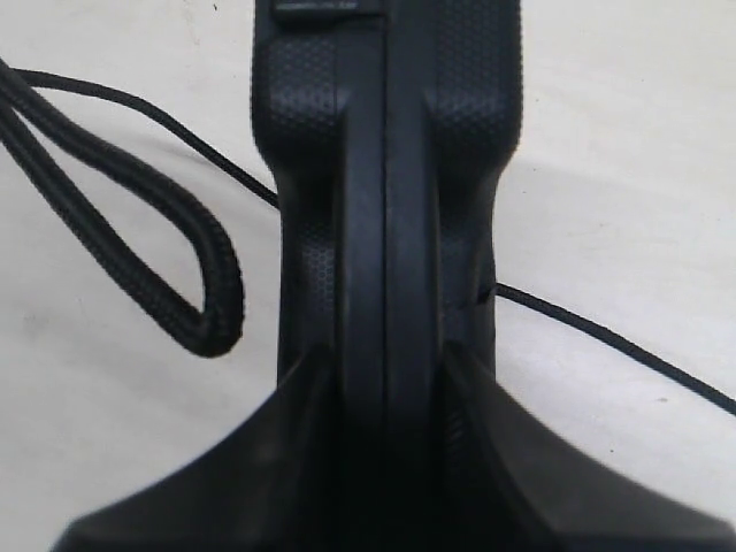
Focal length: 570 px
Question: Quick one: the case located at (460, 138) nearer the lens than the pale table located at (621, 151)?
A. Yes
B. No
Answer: A.

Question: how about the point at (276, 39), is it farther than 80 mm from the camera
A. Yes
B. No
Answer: A.

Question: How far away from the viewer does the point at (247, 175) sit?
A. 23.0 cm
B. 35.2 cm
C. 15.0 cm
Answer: B.

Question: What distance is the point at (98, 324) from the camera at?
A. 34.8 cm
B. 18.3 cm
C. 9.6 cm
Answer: A.

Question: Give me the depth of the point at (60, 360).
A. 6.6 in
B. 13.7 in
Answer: B.

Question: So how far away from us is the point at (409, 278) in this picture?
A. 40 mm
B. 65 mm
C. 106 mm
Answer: C.

